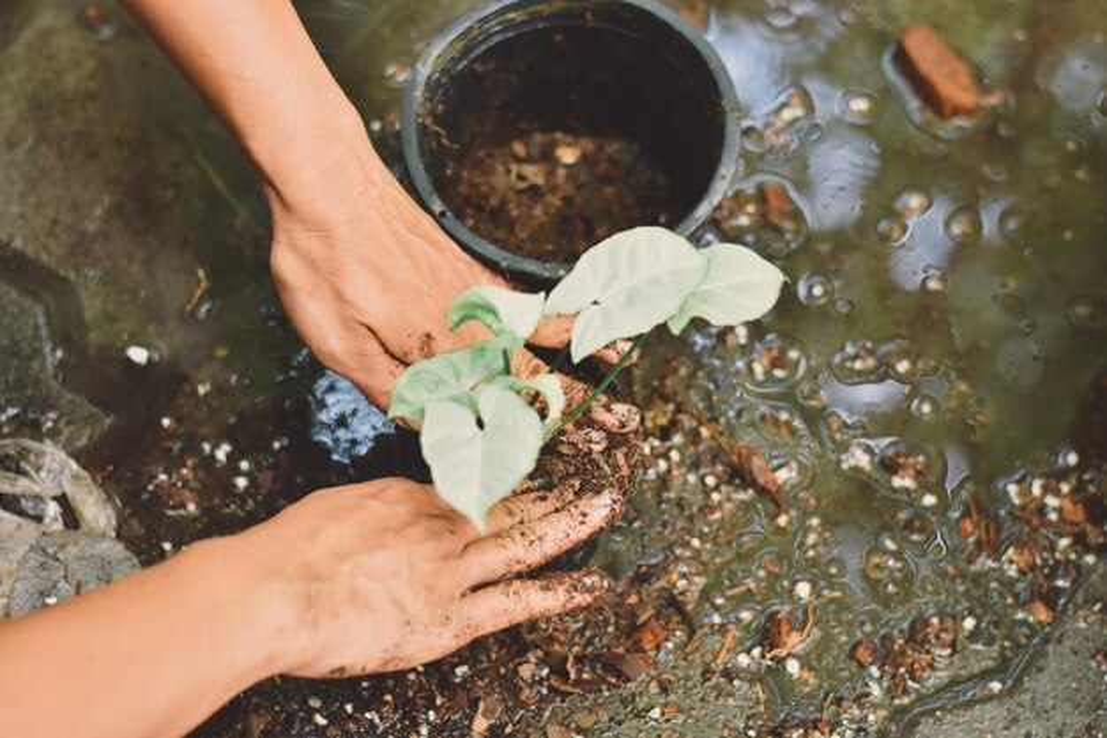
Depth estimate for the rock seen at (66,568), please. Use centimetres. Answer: 75.4 centimetres
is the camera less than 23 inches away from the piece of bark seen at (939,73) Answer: nope
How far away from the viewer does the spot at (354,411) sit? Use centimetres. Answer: 82.3 centimetres
